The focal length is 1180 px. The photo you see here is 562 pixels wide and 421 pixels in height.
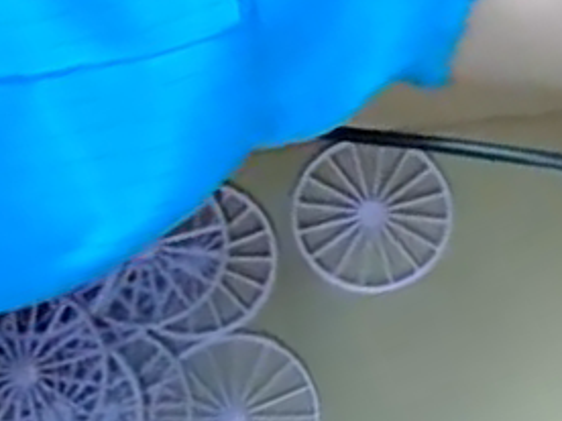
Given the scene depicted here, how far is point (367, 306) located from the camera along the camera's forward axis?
367mm

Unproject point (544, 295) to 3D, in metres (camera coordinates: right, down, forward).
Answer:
(0.082, 0.027, 0.361)

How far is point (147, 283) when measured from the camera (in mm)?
370

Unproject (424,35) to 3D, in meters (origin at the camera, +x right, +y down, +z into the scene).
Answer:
(0.030, -0.037, 0.248)

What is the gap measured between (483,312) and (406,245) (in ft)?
0.106

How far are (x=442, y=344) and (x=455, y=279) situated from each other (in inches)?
0.83

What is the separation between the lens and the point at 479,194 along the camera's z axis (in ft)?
1.230

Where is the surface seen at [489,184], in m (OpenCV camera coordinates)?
(0.067, -0.009, 0.376)

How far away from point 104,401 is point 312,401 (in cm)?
6.2

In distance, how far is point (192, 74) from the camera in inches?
8.58

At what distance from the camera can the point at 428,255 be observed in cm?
36.9

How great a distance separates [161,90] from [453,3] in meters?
0.076

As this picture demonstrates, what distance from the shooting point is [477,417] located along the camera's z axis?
14.00 inches

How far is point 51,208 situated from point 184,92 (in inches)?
1.27

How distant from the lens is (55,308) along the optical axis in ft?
1.190

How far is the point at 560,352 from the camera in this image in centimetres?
35.7

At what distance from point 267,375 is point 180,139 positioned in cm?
15.7

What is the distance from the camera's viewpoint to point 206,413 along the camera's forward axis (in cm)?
36.1
